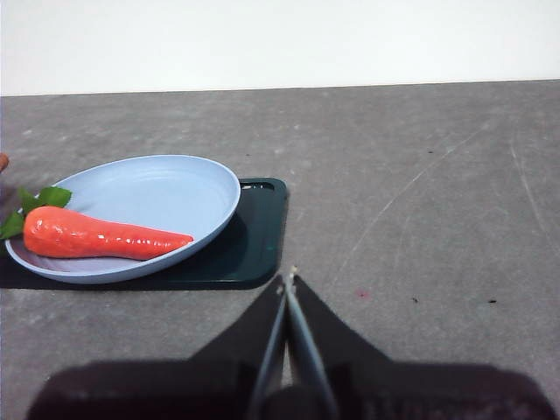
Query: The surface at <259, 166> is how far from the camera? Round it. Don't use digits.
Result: Forty-seven centimetres
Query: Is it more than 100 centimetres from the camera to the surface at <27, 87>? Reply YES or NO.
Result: NO
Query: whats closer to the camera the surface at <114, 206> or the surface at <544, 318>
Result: The surface at <544, 318>
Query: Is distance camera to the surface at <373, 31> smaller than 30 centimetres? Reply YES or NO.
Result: NO
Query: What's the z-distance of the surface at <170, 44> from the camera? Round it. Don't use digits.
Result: Seventy-one centimetres
